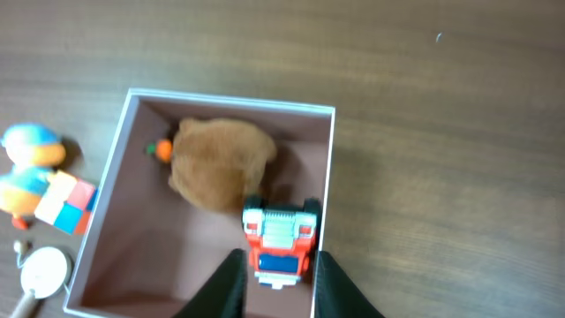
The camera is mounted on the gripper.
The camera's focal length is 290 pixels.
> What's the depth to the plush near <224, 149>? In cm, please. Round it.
26 centimetres
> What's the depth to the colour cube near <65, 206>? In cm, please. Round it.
29 centimetres
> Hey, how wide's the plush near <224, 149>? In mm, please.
88 millimetres
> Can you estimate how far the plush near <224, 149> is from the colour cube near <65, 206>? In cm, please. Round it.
18 centimetres
